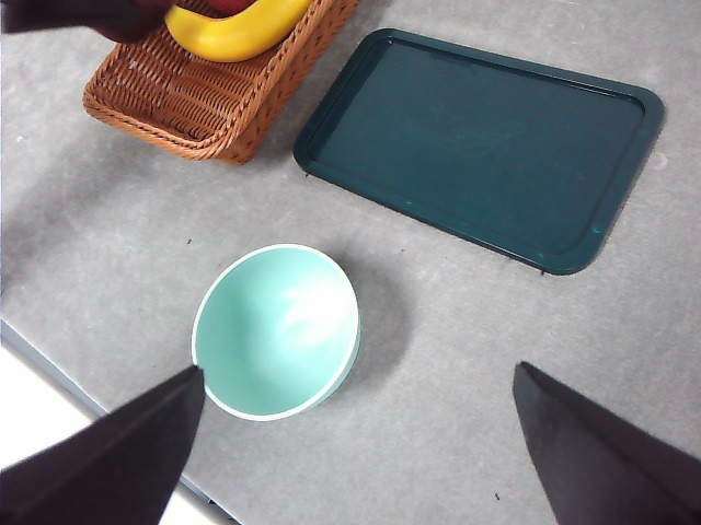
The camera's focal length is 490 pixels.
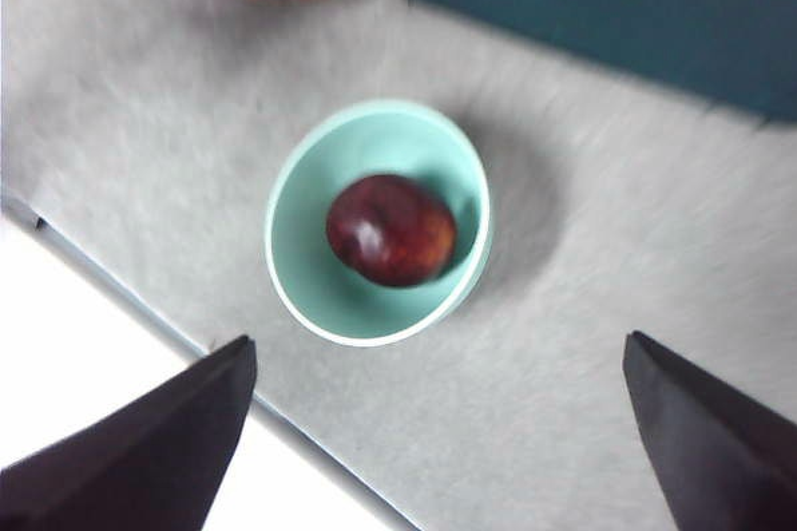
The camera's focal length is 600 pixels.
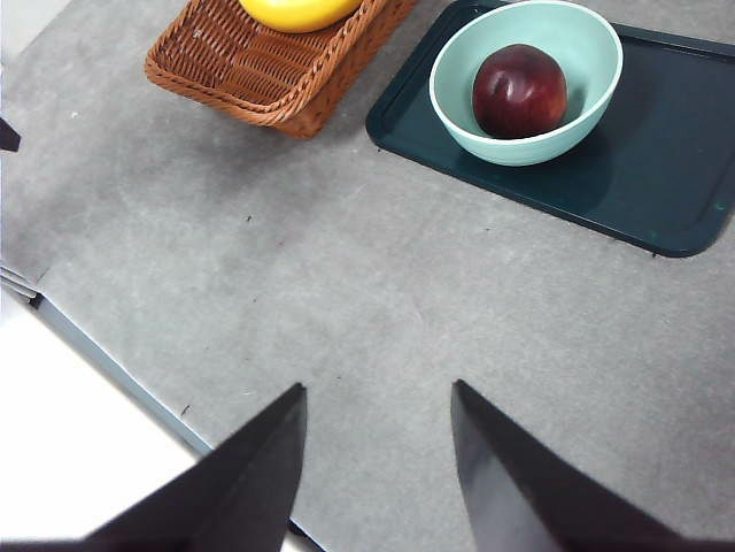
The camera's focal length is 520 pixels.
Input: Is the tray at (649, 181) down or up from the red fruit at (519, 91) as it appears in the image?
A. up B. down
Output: B
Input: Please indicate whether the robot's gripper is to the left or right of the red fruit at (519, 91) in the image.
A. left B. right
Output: A
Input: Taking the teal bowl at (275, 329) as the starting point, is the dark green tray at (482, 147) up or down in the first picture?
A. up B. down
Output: A
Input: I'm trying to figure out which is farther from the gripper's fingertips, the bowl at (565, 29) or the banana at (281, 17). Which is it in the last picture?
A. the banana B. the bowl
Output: A
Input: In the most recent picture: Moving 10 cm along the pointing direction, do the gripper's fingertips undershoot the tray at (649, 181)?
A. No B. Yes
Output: B
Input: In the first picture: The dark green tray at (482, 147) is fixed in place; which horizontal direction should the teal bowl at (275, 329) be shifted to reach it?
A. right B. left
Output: A
